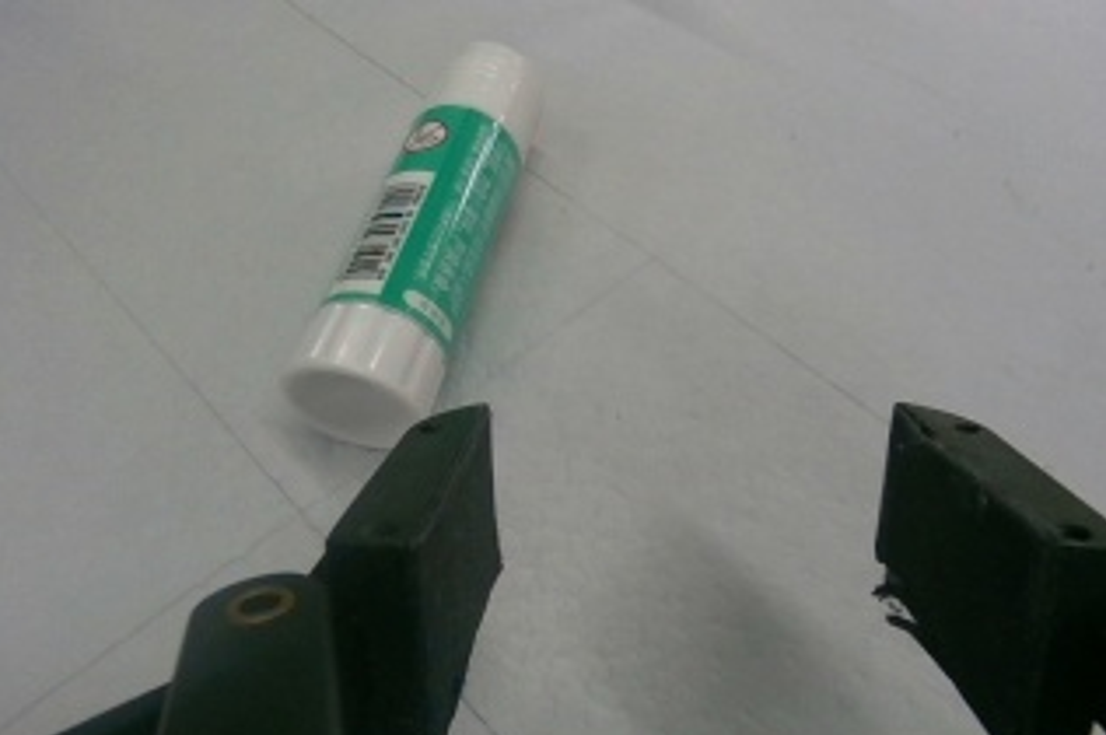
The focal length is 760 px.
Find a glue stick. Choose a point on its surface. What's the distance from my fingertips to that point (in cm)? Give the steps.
Where the fingertips would meet: pixel (681, 477), depth ~ 11.2 cm
Glue stick: pixel (369, 369), depth ~ 12.4 cm
Ahead = object depth - fingertip depth = 12.4 - 11.2 = 1.2 cm
Right of the fingertips ~ -5.0 cm
Down from the fingertips ~ -1.7 cm
Distance = sqrt(ahead**2 + right**2 + down**2) = sqrt(1.2**2 + (-5.0)**2 + (-1.7)**2) = 5.4 cm
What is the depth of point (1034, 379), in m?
0.16
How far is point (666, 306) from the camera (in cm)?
16.6
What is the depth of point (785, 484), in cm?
14.3
